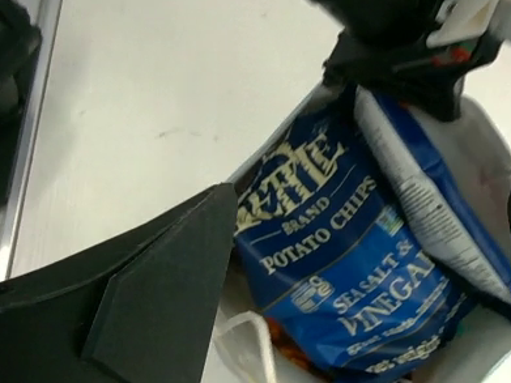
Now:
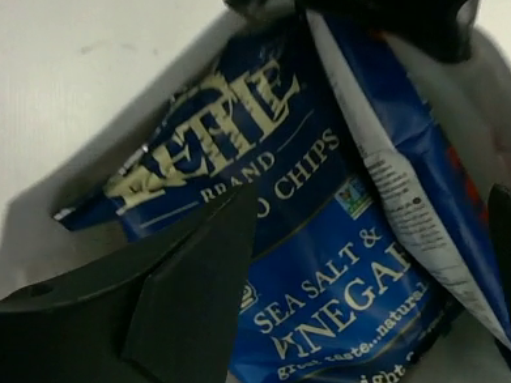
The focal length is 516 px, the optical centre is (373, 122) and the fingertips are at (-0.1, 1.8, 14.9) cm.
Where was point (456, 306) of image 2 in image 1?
[472, 293]
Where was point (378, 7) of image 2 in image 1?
[408, 85]
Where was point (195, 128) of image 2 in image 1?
[273, 182]
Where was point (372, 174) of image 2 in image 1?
[406, 195]
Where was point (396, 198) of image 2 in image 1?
[425, 207]
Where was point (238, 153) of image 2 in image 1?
[302, 199]
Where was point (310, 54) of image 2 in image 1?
[350, 126]
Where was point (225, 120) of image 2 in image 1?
[291, 177]
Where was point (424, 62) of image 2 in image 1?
[431, 122]
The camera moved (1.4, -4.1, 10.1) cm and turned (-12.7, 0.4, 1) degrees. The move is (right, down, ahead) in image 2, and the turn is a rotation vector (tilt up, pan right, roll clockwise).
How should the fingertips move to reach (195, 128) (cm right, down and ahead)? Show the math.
In image 1: (273, 182)
Lens distortion: small
Without the rotation = (273, 182) rotated by (12.7, -0.4, -1) degrees = (269, 69)
Disparity in x = 269 − 195 = 74 px
Pixels from centre = 269 − 373 = -104 px
Depth = (focal length × move right − pixels from centre × move ahead) ÷ disparity = (516 × 1.4 − (-104) × 10.1) ÷ 74 = (722.4 − (-1050.4)) ÷ 74 = 1772.8 ÷ 74 = 24.0 cm
Right of the camera = (x − centre x) × depth ÷ focal length = (195 − 373) × 24.0 ÷ 516 = -8.3 cm
Down from the camera = (y − centre y) × depth ÷ focal length = (128 − 122) × 24.0 ÷ 516 = 0.3 cm
From the fingertips = (right, down, depth) − fingertips = (-8.3, 0.3, 24.0) − (-0.1, 1.8, 14.9) = (-8.2, -1.5, 9.1) cm
Between the fingers? no
